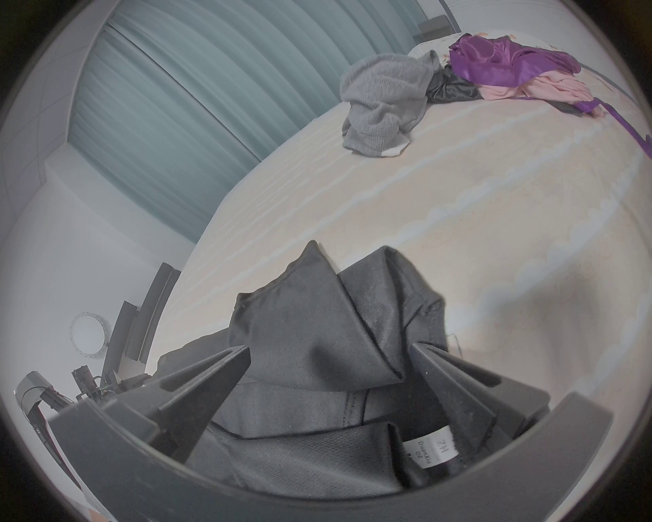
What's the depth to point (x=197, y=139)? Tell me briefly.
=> Close to 43 inches.
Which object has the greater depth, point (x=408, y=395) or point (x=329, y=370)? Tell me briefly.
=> Farther: point (x=329, y=370)
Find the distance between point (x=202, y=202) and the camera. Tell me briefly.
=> Depth: 63 inches.
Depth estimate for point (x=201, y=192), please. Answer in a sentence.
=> I'd estimate 60 inches.
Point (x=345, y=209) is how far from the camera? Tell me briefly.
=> Somewhere near 8 inches.
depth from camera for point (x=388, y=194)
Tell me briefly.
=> Roughly 7 inches from the viewpoint.
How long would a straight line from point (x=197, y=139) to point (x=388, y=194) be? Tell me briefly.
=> About 69 inches, straight-line.
